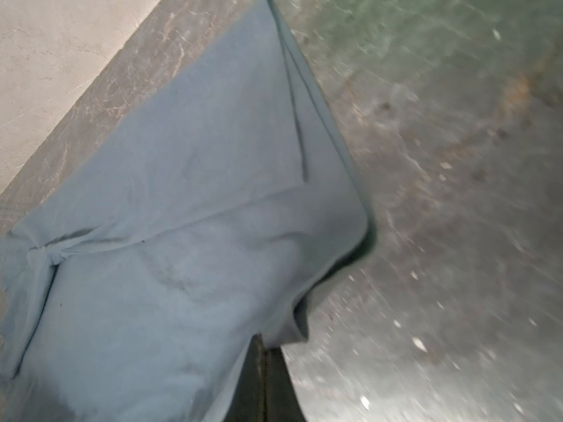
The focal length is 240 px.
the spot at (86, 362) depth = 0.283 m.
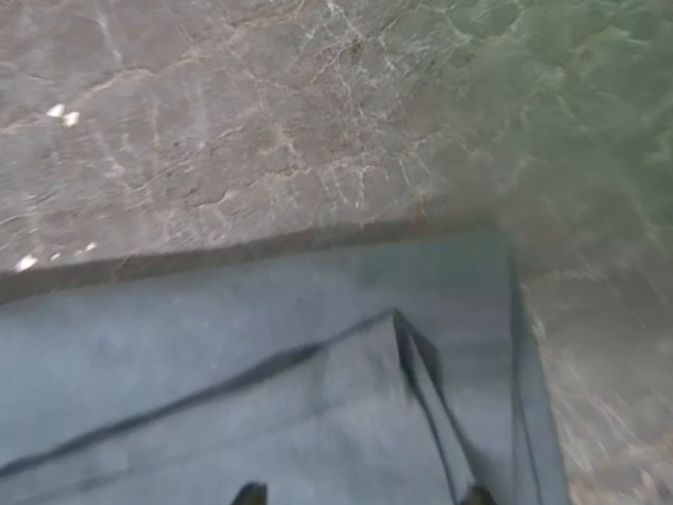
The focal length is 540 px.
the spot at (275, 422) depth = 0.178 m.
